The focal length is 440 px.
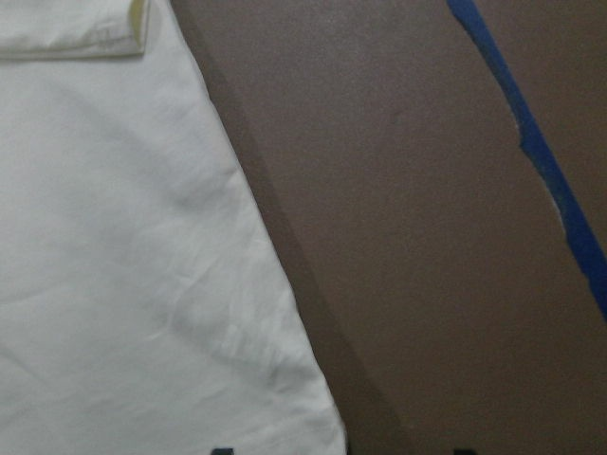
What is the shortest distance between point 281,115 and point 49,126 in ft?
0.378

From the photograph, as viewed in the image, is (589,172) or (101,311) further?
(101,311)

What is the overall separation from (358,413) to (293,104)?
0.133 meters

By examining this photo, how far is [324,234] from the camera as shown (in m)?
0.185

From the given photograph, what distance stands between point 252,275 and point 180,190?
0.167 ft

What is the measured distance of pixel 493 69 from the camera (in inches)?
7.15

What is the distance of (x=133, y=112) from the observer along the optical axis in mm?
206

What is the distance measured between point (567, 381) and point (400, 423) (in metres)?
0.064

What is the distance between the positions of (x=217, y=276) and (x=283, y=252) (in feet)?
0.099

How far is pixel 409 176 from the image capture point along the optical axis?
0.182 metres

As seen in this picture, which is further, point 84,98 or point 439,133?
point 84,98

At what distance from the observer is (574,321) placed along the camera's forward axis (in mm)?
165

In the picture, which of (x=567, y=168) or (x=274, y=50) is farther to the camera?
(x=274, y=50)

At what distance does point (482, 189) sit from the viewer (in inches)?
6.95

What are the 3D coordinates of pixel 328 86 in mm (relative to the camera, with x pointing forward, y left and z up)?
(193, -11, 61)

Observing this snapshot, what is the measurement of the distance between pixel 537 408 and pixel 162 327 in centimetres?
15.3

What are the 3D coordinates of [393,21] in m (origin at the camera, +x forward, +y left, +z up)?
(0.192, -0.039, 0.090)

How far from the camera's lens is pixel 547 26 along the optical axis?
18.0 cm

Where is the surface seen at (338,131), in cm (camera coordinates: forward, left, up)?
(19.0, -1.4, 4.1)

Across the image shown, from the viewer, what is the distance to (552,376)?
164mm

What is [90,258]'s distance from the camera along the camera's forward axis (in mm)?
201
